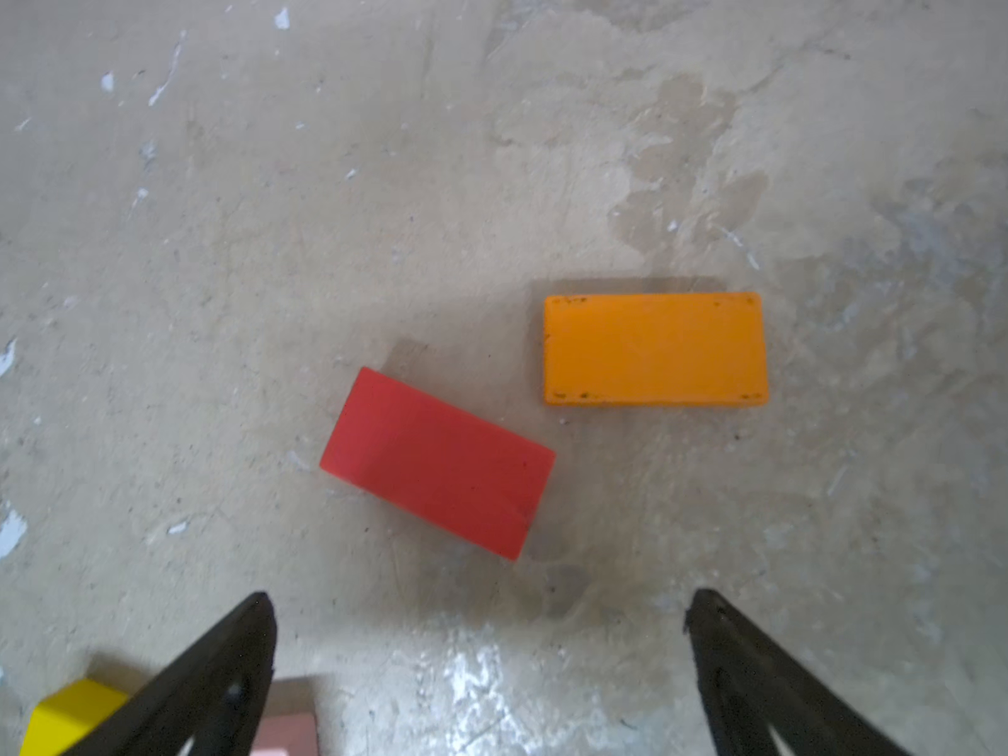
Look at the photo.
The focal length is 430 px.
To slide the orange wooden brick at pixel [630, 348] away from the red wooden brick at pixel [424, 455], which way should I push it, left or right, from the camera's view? right
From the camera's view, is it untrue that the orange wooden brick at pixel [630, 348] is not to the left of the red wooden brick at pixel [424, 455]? no
